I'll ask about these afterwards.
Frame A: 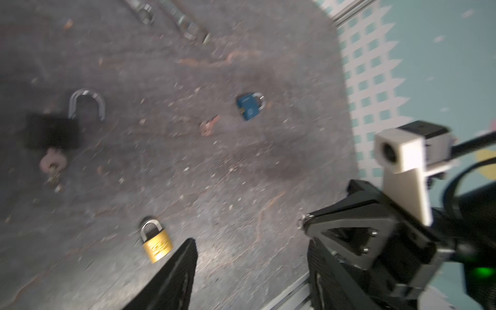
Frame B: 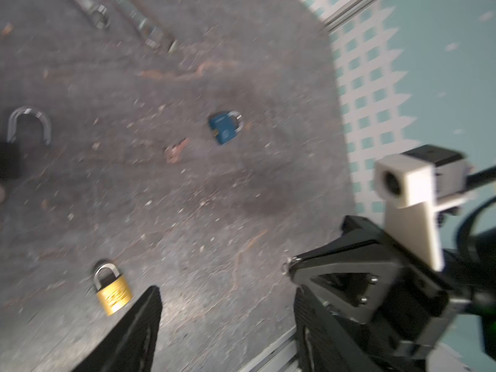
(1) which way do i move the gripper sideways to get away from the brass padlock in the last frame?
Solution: right
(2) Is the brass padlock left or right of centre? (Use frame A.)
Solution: left
